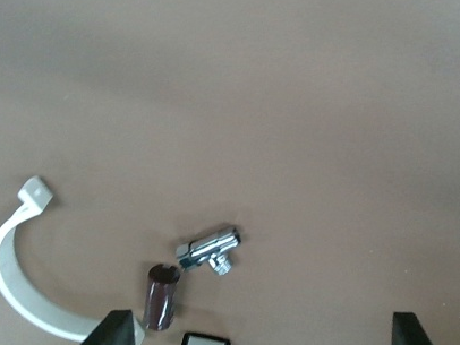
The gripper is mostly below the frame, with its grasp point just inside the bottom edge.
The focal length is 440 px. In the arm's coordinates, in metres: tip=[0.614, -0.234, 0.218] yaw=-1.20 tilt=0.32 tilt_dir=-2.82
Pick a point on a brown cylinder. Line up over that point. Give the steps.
Brown cylinder: at (164, 276)
Spot straight below the gripper: (281, 140)
Offset right in the image ≈ -0.113 m
Offset up in the image ≈ -0.130 m
Image right, in the arm's axes = (cos(yaw), sin(yaw)) = (cos(-1.20), sin(-1.20)) = (0.362, -0.932)
Image up, in the arm's axes = (-sin(yaw), cos(yaw)) = (0.932, 0.362)
Move = offset right * image right + offset up * image up = -0.113 * (0.362, -0.932) + (-0.130) * (0.932, 0.362) = (-0.162, 0.058) m
Target = tip + move = (0.614, -0.234) + (-0.162, 0.058) = (0.452, -0.176) m
Length of the move = sqrt((-0.162)^2 + 0.058^2) = 0.172 m
Lined up before the move (within 0.02 m)? 0.172 >= 0.02, so no
